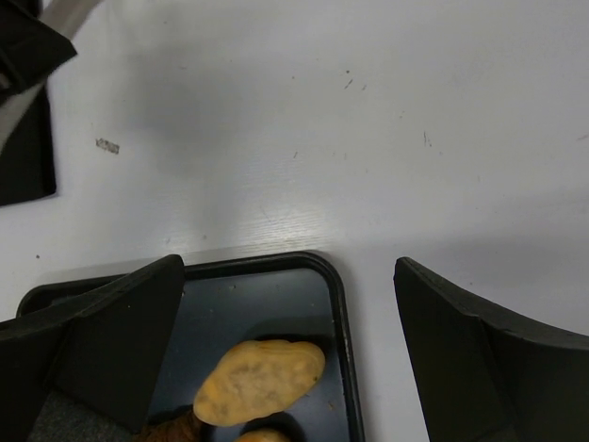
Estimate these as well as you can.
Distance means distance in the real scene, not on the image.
Straight-line distance, the spot at (391,388) to the spot at (188,199): 25.7 cm.
The spot at (417,122) sits 32.0 cm from the camera.
From the lens, the spot at (188,199) is about 36.8 cm away.
Relative to the camera, the spot at (299,315) sits at a depth of 33.7 cm.
Between the spot at (391,388) and the spot at (8,179), the one that lies farther from the camera is the spot at (8,179).
Judging by eye, the spot at (312,27) is 34.4 cm from the camera.
The picture puts the spot at (242,113) at a depth of 35.8 cm.
Straight-line distance, the spot at (242,113) to the spot at (299,315): 19.8 cm.
